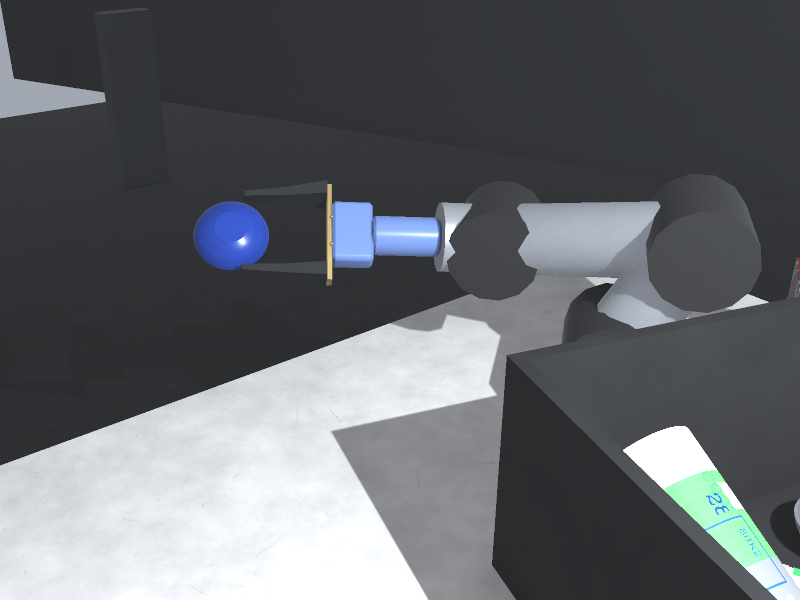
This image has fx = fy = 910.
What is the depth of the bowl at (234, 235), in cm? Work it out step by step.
True size ≈ 8.2 cm
Opposite edges: (194, 235), (268, 235)
Size in the image = 268 − 194 = 74 px
Distance = focal length × true size ÷ size in the image = 910 × 8.2 ÷ 74 = 100.8 cm
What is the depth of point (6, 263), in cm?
297.8
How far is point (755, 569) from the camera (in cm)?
63.0
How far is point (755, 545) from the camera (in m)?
0.645
